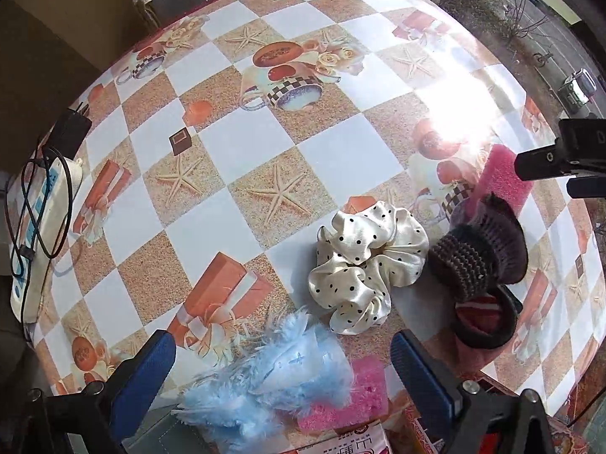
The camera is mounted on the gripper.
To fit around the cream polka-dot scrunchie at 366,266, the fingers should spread 6.4 cm.
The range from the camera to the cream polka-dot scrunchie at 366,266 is 16.1 cm.
